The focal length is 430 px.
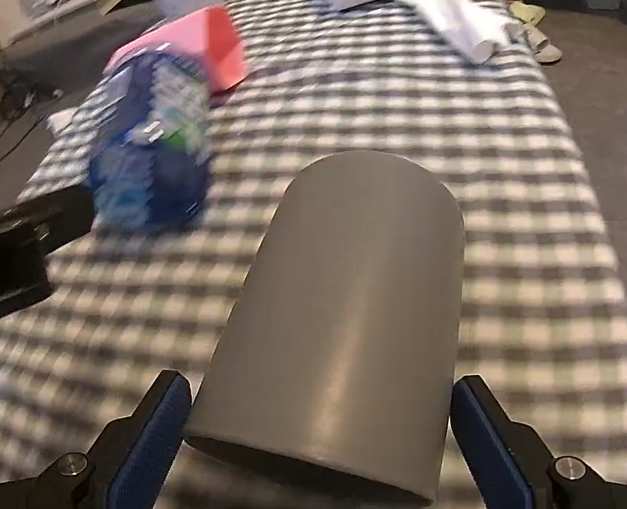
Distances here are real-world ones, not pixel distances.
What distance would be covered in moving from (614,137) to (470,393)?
1.10 meters

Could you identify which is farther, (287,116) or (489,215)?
(287,116)

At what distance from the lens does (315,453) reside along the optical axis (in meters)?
0.08

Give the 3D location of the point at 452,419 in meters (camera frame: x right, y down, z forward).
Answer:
(0.038, 0.045, 0.109)

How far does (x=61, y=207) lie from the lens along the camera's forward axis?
12.5cm

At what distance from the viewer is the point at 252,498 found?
142mm

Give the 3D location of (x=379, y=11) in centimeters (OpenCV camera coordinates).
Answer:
(5.9, -22.2, 34.7)

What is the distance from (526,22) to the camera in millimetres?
1184

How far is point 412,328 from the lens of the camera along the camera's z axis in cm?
10.5

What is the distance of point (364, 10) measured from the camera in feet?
1.16

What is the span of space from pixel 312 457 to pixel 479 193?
6.46 inches

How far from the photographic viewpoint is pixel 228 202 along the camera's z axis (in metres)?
0.23

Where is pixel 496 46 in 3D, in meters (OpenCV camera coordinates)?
(0.128, -0.148, 0.262)

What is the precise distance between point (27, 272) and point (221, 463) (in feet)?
0.34

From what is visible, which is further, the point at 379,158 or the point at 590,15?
the point at 590,15

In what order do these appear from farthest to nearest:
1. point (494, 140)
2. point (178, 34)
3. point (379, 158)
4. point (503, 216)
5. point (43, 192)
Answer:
point (43, 192) → point (178, 34) → point (494, 140) → point (503, 216) → point (379, 158)

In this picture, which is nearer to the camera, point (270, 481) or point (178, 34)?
point (270, 481)

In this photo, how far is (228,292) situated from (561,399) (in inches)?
5.99

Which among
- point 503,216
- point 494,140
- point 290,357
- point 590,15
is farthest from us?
point 590,15

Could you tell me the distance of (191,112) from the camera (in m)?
0.22

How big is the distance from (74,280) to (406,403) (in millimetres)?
211

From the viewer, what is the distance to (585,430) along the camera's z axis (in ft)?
0.42

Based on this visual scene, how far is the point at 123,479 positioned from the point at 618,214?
38.20 inches
